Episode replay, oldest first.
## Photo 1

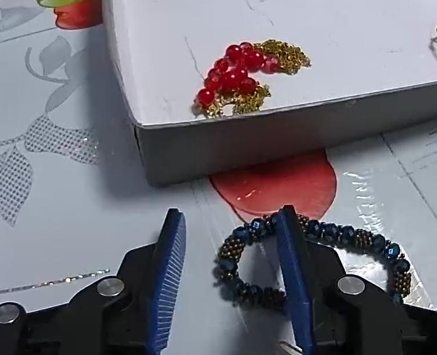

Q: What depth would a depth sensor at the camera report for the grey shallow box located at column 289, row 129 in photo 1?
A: 0.130 meters
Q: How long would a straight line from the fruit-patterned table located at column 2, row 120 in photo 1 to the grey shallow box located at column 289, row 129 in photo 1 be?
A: 0.141 meters
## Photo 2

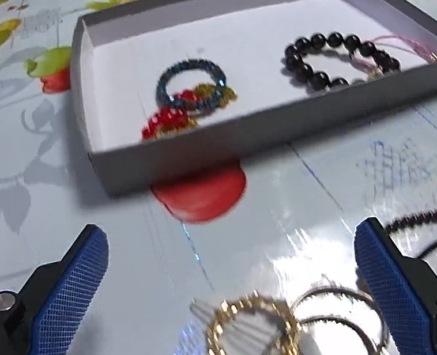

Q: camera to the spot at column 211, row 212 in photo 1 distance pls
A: 0.138 meters
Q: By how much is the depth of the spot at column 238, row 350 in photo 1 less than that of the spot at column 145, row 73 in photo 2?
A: 0.162 meters
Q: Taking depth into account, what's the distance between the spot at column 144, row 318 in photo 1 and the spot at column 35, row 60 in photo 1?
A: 0.170 meters
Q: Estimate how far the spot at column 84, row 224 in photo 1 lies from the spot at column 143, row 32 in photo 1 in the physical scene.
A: 0.121 meters
